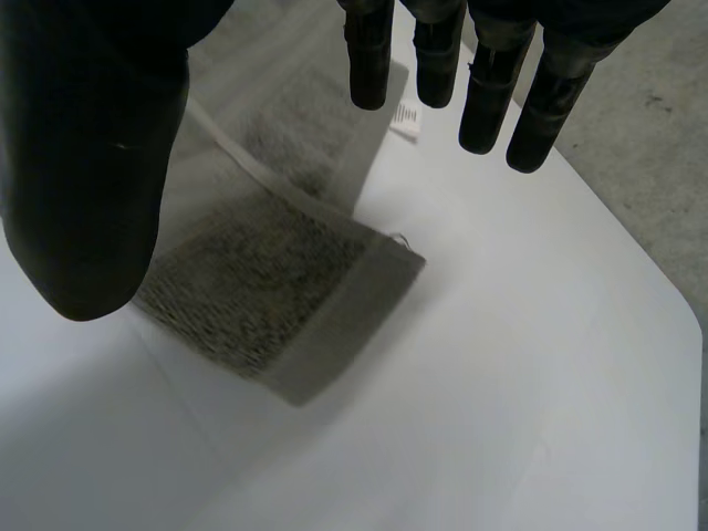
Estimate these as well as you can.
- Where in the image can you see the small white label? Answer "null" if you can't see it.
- <408, 121>
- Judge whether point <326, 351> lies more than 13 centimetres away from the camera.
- yes
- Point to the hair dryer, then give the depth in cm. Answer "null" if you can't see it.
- null
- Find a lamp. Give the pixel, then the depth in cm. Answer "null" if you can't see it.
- null
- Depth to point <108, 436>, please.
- ~13.1 centimetres
